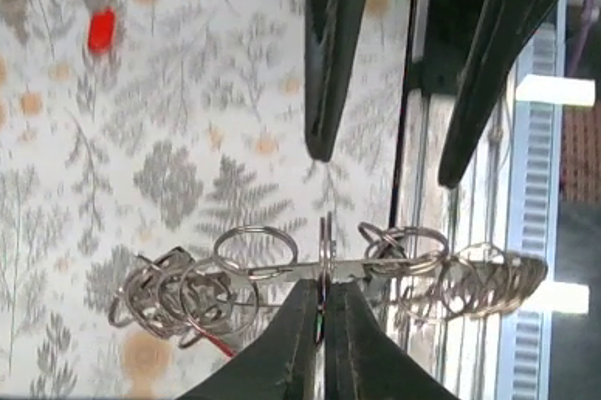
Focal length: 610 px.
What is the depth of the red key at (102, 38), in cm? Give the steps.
Real size ~ 3.8 cm
Edge pixels: (102, 11), (102, 53)
Size in the image = 53 - 11 = 42 px
Distance from the camera = focal length * real size / size in the image = 610 * 3.8 / 42 = 55.2 cm
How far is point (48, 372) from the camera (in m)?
0.474
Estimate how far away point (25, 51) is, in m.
0.528
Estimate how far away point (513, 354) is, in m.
0.469
